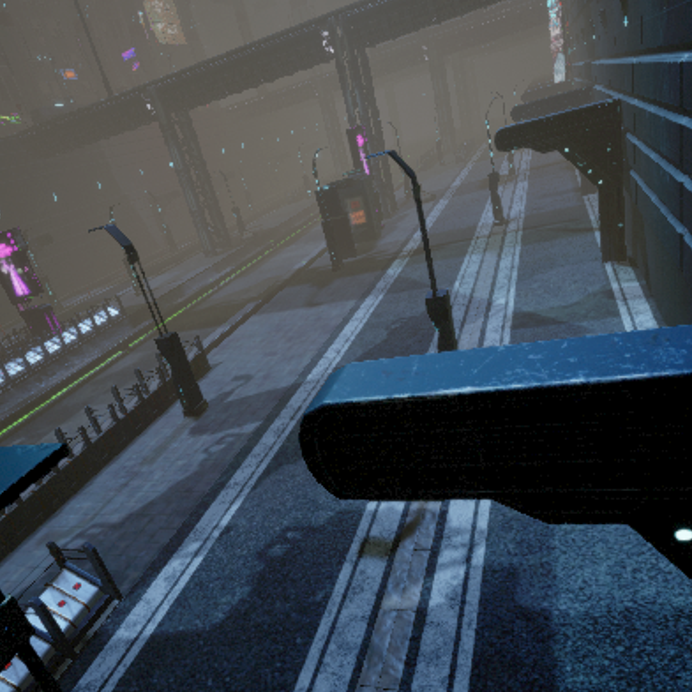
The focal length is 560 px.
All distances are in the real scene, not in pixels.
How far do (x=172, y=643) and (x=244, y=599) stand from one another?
1.27 metres

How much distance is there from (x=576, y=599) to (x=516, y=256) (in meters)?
17.5

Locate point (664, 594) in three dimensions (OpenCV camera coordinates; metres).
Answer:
(4.10, 3.22, 7.21)

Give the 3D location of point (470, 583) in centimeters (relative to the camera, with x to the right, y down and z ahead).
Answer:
(182, 350, 808)

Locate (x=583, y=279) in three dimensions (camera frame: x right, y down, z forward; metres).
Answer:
(7.59, -2.03, 18.81)

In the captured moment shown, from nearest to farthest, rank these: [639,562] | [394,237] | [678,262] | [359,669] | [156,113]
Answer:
[359,669], [639,562], [678,262], [394,237], [156,113]

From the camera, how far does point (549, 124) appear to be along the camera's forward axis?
18571 millimetres

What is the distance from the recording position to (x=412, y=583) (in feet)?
27.2

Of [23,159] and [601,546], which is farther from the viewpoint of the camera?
[23,159]

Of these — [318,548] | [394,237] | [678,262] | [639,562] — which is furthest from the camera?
[394,237]

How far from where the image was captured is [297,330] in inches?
841

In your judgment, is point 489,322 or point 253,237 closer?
point 489,322

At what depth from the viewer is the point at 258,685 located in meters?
7.21

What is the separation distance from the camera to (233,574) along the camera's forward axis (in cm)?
942

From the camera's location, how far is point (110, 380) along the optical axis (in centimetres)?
2520

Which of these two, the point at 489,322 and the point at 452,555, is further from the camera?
the point at 489,322

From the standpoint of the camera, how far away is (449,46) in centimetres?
6522

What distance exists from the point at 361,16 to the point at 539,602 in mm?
34831

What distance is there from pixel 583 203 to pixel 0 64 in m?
55.5

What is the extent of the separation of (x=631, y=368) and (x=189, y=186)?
43005 millimetres

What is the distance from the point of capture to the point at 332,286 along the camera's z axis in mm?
26138

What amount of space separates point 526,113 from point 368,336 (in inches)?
683

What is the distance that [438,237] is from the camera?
30000 millimetres
